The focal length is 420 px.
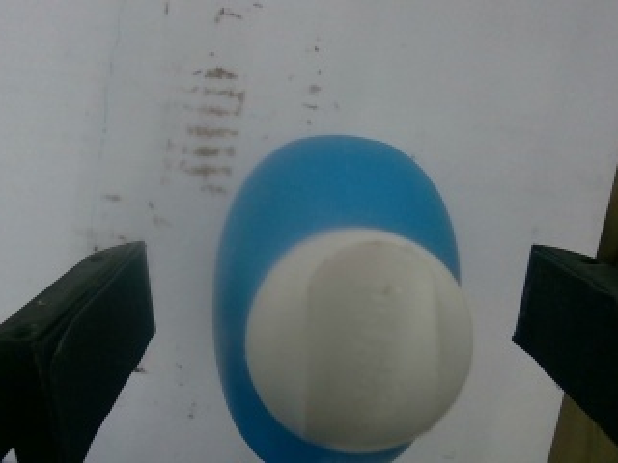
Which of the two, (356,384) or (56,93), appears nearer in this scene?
(356,384)

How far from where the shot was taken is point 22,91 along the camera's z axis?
0.234 meters

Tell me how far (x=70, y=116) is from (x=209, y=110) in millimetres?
81

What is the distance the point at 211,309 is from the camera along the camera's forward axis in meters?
0.243

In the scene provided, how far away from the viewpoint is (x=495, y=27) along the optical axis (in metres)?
0.245

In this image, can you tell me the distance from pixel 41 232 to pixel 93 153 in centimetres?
5.6

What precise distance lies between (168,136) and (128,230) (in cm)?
6.0

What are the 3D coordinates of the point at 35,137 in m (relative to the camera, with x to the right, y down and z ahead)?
(-0.159, -0.054, 0.236)

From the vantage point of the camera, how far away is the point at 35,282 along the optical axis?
0.241 m

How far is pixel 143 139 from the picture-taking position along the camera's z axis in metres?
0.238

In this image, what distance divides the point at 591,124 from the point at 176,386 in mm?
291

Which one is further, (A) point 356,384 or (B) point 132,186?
(B) point 132,186

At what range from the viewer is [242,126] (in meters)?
0.241

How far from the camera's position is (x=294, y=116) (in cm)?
24.2

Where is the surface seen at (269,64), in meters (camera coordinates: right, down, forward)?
(-0.023, -0.096, 0.240)

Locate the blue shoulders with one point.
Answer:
(331, 190)

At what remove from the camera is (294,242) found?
0.063m
